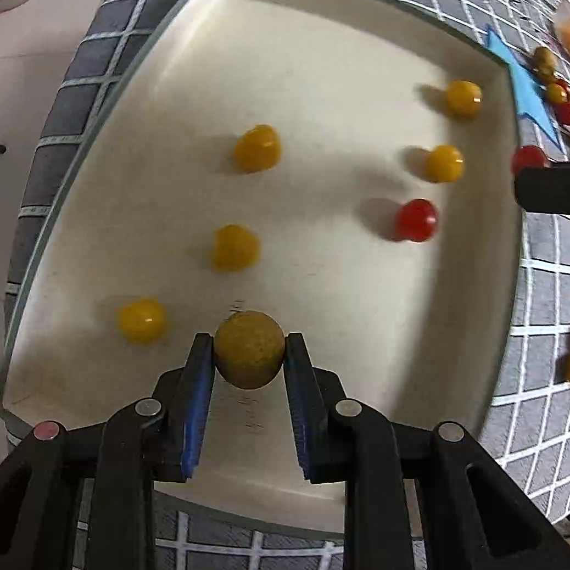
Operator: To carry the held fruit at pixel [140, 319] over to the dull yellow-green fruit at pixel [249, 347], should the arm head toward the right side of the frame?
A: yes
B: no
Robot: A
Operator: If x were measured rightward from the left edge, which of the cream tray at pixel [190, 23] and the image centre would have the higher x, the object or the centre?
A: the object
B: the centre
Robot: B
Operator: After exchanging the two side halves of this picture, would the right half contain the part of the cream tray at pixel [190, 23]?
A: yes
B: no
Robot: A
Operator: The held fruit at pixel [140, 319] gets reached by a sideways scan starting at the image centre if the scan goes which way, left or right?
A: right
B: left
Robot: B
